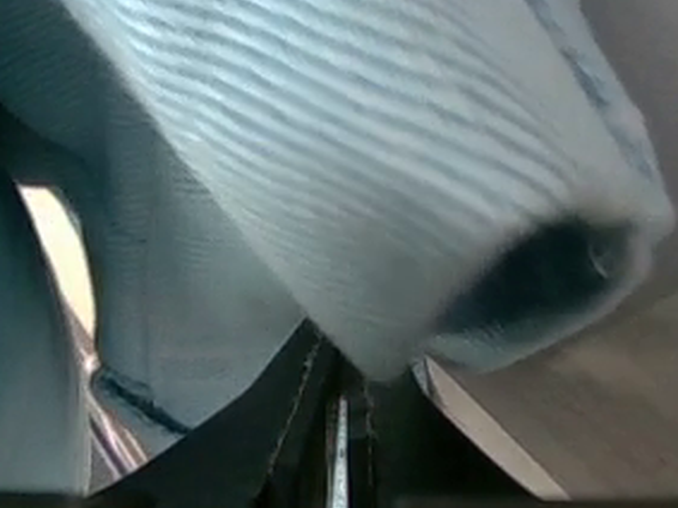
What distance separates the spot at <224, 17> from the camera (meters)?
The spot at <224, 17> sits about 0.081 m away.
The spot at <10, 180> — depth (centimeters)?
Around 12.6 cm.
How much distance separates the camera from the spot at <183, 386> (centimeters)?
15.2 cm from the camera.
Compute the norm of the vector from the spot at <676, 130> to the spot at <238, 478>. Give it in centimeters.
roughly 5.2 cm
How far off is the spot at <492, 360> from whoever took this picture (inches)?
The camera is 4.3 in from the spot at <492, 360>.
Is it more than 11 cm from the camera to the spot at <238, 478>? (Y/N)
N
